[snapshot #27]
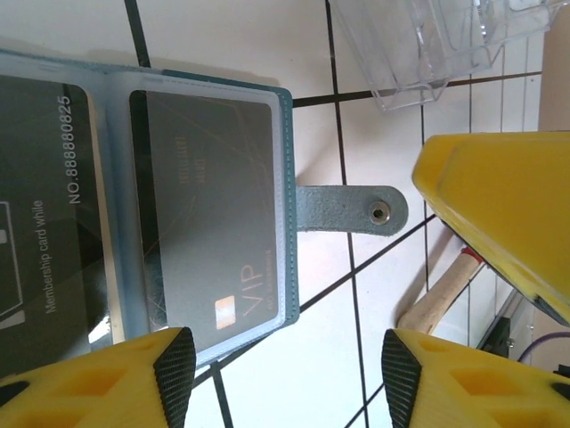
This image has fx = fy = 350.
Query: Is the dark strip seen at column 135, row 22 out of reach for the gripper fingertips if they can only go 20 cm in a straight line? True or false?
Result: False
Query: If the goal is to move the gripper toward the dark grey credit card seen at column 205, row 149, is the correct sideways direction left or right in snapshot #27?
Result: left
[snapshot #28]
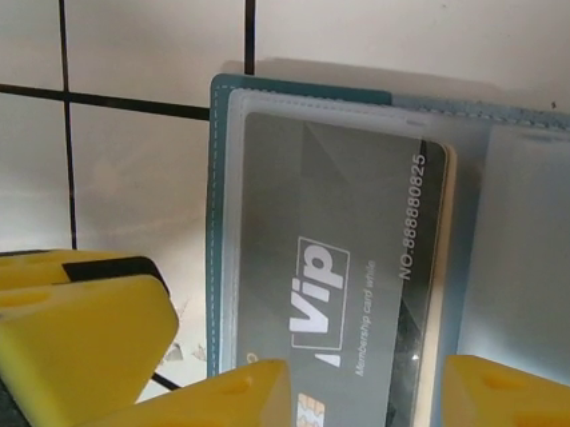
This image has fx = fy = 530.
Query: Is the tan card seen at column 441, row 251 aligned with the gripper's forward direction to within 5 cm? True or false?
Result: True
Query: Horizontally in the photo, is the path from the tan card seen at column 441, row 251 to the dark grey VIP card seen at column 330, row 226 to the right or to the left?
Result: left
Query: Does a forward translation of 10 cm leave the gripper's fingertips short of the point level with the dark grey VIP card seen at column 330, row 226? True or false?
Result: False
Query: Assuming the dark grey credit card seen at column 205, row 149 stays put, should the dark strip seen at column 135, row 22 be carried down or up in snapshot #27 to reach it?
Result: down
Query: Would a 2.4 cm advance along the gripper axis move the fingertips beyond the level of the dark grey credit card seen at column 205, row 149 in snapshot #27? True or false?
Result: False
